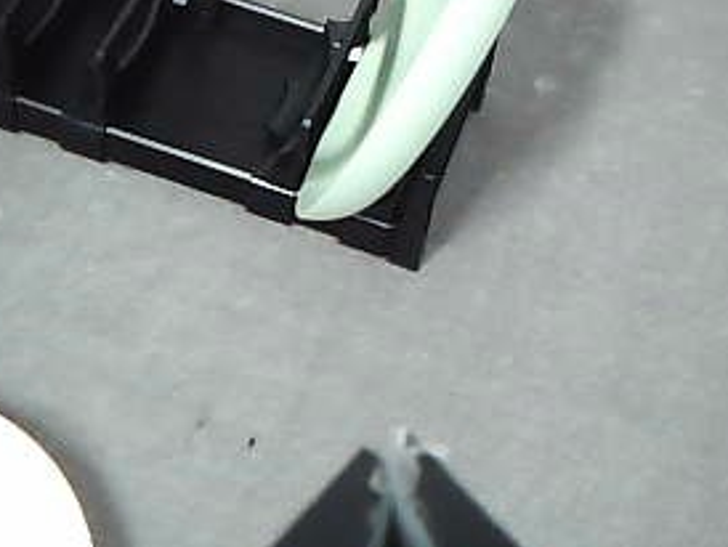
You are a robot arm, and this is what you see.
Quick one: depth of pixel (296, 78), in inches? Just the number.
24.5

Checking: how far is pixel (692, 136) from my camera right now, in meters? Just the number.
0.639

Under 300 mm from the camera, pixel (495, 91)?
No.

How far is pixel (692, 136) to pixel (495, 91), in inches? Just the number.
4.3

